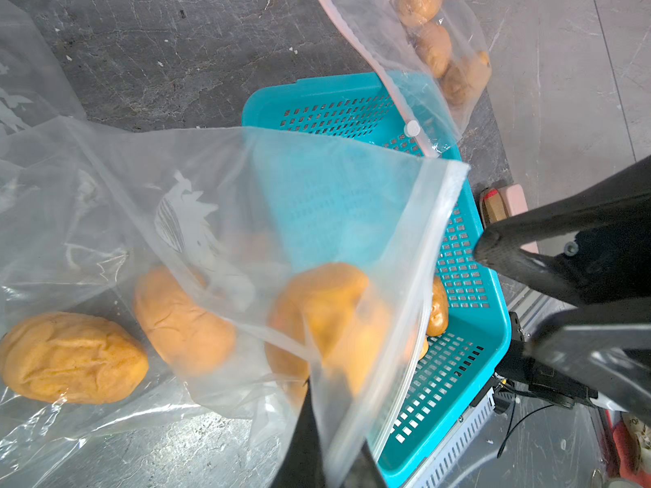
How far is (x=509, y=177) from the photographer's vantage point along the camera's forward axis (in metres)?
0.608

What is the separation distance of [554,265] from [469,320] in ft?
1.031

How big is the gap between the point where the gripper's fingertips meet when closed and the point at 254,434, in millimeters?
252

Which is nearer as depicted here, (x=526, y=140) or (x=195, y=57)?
(x=195, y=57)

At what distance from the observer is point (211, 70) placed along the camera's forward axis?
305 mm

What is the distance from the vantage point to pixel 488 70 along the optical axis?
433 millimetres

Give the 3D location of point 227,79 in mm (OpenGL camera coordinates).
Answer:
(-114, 179, -313)

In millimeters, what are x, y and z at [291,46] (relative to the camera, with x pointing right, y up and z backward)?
(-46, 248, -358)

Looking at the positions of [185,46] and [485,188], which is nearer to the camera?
[185,46]

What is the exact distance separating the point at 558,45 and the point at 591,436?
846 millimetres

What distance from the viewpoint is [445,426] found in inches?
11.43

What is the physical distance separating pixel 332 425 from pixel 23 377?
24.7 cm

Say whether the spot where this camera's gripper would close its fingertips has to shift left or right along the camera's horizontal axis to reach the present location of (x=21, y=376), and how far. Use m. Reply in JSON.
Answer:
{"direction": "left", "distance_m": 0.210}

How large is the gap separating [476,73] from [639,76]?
31.3cm

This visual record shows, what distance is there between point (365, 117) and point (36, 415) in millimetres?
403

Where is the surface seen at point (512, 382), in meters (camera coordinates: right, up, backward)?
(0.348, -0.240, -0.513)

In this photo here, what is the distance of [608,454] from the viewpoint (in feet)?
2.302

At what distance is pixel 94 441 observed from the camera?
235 millimetres

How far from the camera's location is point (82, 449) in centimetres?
23.1

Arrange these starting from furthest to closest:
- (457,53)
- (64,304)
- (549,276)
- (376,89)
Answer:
(457,53)
(376,89)
(64,304)
(549,276)

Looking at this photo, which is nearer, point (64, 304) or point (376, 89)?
point (64, 304)

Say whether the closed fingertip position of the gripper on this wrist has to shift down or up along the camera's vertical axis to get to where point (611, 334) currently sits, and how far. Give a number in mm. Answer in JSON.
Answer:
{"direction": "up", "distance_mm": 24}

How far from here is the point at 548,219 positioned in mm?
100

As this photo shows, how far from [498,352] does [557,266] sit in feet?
0.937

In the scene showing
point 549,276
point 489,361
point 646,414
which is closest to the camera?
point 646,414

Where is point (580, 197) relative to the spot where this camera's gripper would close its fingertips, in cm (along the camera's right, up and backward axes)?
(9.2, 6.3, -0.1)

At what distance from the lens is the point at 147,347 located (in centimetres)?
25.7
